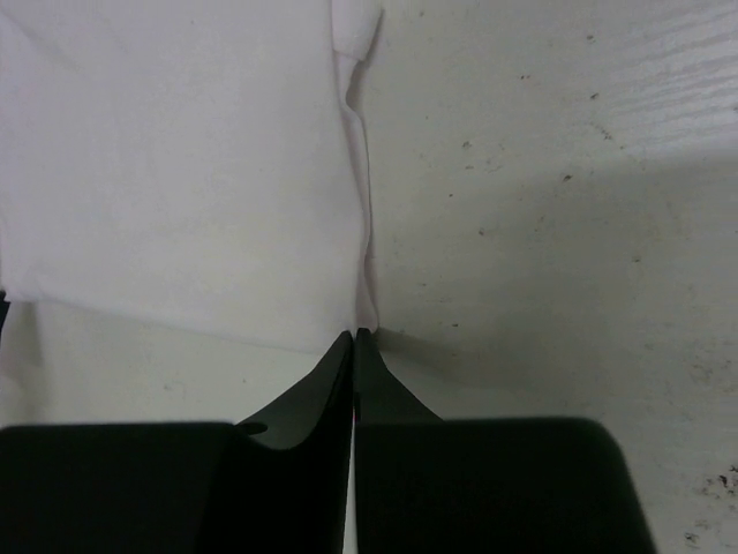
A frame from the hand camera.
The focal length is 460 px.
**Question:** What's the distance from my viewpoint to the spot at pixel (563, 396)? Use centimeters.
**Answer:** Somewhere near 11.5 cm.

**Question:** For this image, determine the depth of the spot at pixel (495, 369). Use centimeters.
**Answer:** Approximately 12.6 cm.

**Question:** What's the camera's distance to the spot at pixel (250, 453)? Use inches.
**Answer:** 1.5 in.

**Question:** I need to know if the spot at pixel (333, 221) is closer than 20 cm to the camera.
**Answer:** yes

